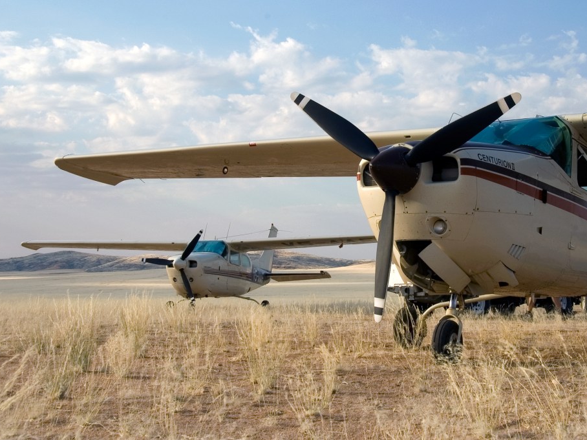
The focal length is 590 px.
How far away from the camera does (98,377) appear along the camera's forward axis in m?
5.87

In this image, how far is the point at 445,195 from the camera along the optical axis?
5.20 meters

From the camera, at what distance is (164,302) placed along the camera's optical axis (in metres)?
20.4

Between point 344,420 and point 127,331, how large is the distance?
5941 mm

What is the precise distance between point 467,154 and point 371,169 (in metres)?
0.86

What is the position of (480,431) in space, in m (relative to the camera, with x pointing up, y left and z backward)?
(-1.30, -1.15, -3.60)

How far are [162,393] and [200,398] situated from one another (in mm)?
339

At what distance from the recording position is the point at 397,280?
10.8 m

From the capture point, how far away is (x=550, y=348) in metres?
8.04

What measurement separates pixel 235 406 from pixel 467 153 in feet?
9.60

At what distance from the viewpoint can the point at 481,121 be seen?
5234 millimetres

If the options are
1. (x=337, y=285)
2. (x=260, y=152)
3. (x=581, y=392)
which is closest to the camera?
(x=581, y=392)

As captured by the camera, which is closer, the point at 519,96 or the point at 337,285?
the point at 519,96

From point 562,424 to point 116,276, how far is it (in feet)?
228

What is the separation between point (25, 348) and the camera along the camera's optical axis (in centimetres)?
791

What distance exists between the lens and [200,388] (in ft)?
16.8

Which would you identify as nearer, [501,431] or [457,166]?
[501,431]

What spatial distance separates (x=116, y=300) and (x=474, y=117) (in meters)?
18.1

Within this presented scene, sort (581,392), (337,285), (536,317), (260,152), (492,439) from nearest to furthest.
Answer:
1. (492,439)
2. (581,392)
3. (260,152)
4. (536,317)
5. (337,285)

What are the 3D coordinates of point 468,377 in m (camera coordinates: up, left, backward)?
(-1.28, -1.42, -4.78)

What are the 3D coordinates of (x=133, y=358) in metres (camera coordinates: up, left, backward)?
(-1.63, 1.88, -6.93)

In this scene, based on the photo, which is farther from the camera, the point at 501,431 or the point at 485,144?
the point at 485,144

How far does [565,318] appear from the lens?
12983 mm
